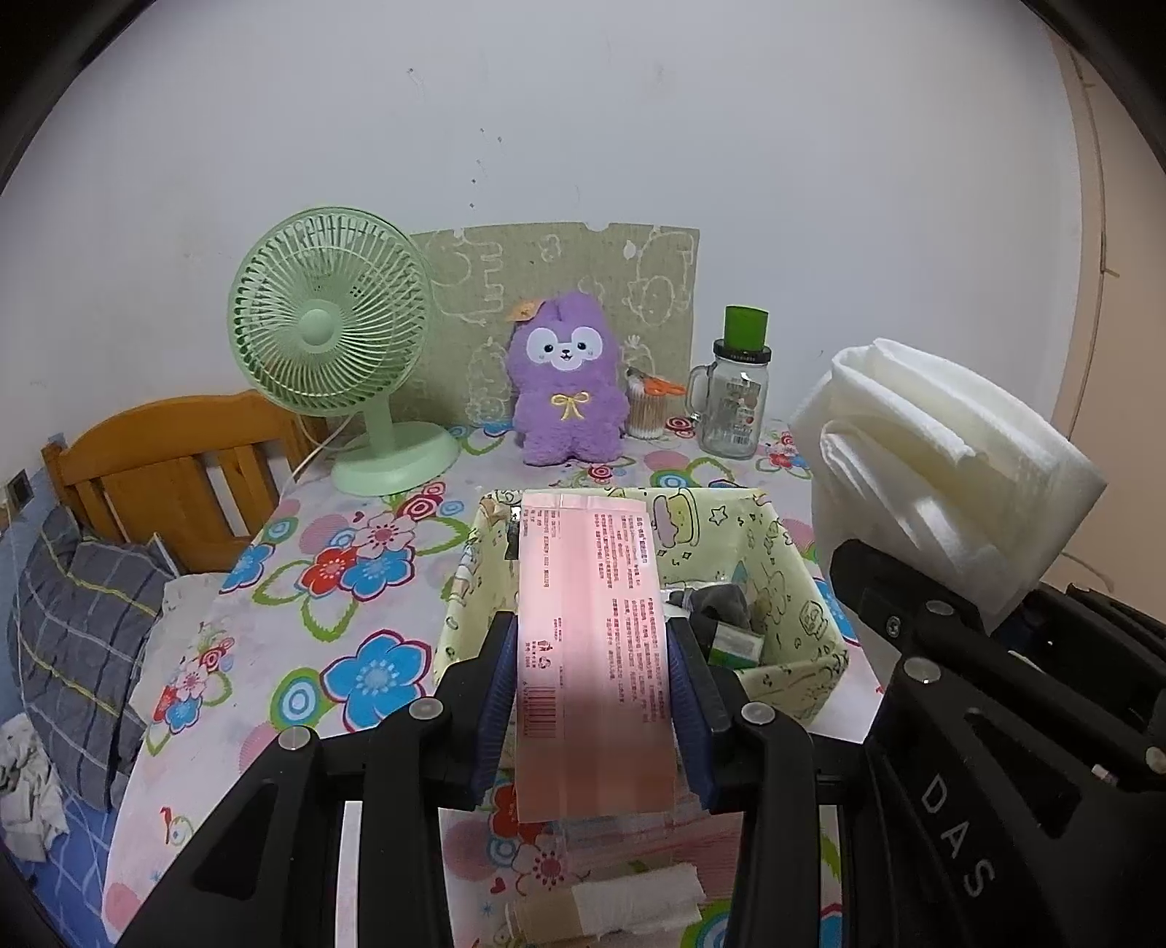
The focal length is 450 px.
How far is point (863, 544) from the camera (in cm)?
9.8
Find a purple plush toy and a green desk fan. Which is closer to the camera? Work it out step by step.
Purple plush toy: pixel (560, 360), depth ≈ 50.2 cm
Green desk fan: pixel (329, 314), depth ≈ 32.3 cm
Comparison: 32.3 < 50.2
Answer: green desk fan
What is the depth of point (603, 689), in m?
0.103
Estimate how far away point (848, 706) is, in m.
0.253
